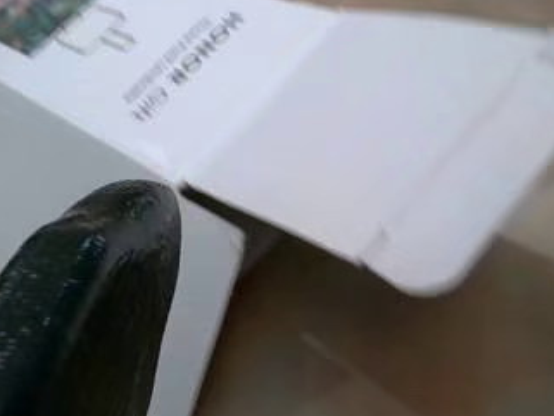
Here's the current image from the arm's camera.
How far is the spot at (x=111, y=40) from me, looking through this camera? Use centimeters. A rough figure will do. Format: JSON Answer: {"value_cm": 19}
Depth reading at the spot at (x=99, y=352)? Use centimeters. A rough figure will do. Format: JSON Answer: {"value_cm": 7}
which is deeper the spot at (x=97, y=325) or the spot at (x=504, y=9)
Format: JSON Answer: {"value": "spot at (x=504, y=9)"}
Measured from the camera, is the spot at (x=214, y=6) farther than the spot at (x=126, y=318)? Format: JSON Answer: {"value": true}
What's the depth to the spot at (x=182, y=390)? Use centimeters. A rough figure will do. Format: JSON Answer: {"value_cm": 14}
